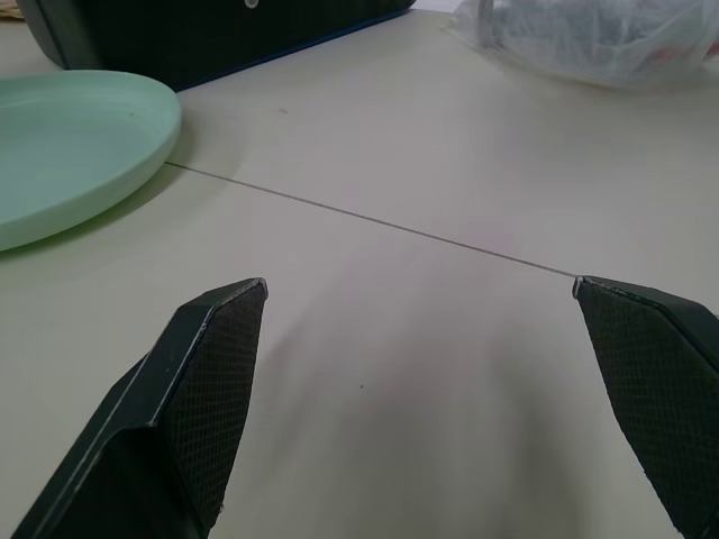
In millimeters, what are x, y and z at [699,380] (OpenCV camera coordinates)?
(51, 16, 64)

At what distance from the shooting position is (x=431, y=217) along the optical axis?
231mm

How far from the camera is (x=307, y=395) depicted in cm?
14.6

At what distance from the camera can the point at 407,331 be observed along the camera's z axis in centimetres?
16.9

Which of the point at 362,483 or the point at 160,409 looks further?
the point at 362,483

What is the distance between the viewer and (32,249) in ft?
0.66

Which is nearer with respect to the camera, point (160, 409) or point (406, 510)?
point (160, 409)

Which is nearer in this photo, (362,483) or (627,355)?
(627,355)

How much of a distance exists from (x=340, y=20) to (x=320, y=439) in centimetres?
45.5

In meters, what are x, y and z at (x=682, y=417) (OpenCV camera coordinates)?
(0.051, 0.023, 0.068)

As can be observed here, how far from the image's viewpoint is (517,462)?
129 millimetres

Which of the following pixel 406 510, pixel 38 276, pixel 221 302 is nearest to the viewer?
pixel 221 302

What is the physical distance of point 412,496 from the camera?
0.402 ft

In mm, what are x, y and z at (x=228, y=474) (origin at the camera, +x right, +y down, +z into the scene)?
(-22, 36, 76)

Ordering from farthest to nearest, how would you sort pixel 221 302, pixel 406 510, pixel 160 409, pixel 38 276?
pixel 38 276, pixel 406 510, pixel 221 302, pixel 160 409

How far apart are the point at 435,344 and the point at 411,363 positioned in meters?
0.01

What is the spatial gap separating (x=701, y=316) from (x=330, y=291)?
0.13 meters

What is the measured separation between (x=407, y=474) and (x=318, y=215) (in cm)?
14.0

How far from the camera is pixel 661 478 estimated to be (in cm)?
7.2

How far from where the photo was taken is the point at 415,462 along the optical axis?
0.427ft

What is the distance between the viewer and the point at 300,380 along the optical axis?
0.15 m

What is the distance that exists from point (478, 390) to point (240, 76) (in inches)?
13.42
